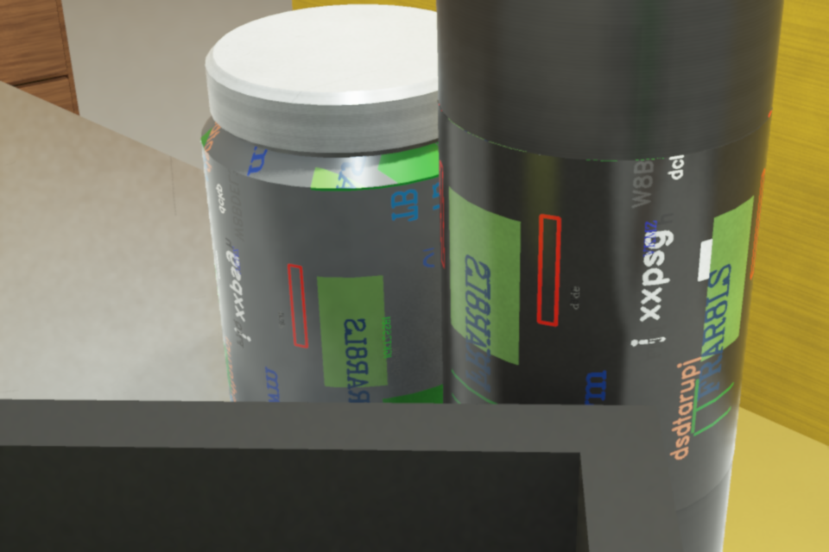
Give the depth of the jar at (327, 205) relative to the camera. 282 millimeters
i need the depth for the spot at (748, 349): 682 millimeters
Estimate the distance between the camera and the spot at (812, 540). 302 millimeters
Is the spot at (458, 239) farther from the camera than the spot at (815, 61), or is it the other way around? the spot at (815, 61)
